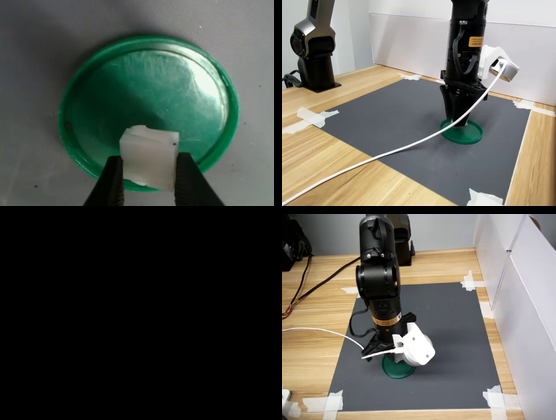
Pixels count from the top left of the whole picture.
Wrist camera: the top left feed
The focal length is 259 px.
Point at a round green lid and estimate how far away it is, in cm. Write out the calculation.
Pixel: (147, 103)
Opposite edges: (58, 110), (238, 100)
Size in pixels = sqrt((238 - 58)^2 + (110 - 100)^2) = 180 px
Physical size ≈ 8.6 cm
Distance = focal length * physical size / size in pixels = 259 * 8.6 / 180 = 12.4 cm
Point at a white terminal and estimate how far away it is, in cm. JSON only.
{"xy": [149, 162], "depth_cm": 11.7}
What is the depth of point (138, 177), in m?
0.122
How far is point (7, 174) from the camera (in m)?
0.146
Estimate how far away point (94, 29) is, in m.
0.110
